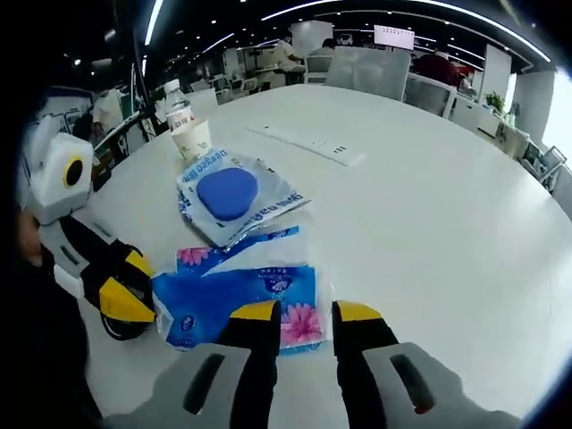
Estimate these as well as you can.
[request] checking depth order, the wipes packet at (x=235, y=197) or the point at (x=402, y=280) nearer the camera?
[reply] point at (x=402, y=280)
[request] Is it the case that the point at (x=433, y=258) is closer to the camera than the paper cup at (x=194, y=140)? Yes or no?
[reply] Yes.
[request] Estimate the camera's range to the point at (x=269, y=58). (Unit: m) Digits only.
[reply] 3.288
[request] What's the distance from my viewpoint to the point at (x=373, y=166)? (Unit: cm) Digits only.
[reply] 27.9
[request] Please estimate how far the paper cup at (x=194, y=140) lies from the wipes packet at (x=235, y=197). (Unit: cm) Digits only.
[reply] 14.0
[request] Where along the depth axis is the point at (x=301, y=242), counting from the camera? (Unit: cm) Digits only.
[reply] 19.2
